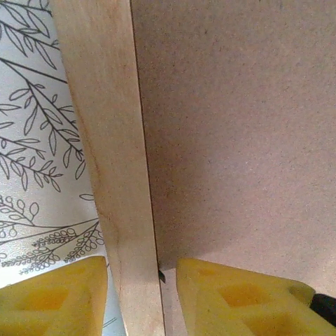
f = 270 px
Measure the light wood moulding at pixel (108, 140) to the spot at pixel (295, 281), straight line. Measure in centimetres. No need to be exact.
6cm

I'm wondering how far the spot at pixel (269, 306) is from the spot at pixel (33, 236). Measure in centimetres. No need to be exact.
7cm

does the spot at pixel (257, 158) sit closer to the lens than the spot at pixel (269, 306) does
no

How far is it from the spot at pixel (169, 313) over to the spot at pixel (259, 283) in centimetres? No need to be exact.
6cm

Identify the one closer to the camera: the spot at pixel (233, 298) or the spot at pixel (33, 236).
the spot at pixel (233, 298)

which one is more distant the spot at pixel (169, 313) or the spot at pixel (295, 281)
the spot at pixel (169, 313)

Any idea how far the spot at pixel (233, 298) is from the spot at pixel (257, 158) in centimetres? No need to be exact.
5cm

